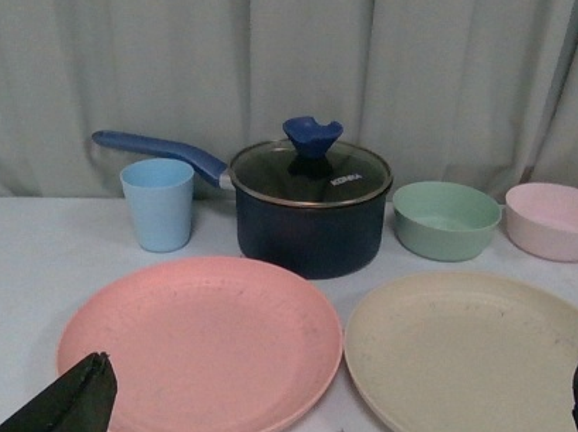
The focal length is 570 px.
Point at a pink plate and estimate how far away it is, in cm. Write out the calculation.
Location: (222, 348)
Edge pixels: (58, 356), (341, 356)
Apparent size = 341 - 58 = 283 px
True size: about 22.1 cm
Depth = focal length * true size / apparent size = 570 * 22.1 / 283 = 44.5 cm
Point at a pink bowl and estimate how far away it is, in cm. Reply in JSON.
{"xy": [565, 209], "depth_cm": 68.0}
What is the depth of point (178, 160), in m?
0.622
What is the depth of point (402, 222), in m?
0.621
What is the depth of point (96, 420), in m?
0.093
